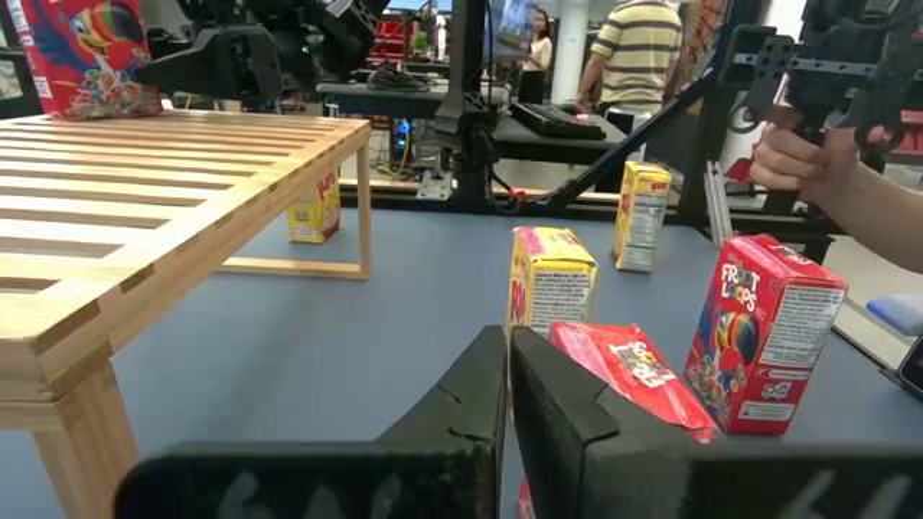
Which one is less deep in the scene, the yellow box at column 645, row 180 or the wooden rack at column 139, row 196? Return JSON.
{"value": "wooden rack"}
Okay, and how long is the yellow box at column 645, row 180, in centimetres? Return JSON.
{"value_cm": 13.0}
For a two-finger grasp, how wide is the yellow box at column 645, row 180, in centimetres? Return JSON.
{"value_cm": 5.0}
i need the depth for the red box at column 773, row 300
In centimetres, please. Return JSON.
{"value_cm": 28.8}
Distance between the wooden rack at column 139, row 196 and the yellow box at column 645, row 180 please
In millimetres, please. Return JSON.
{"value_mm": 483}
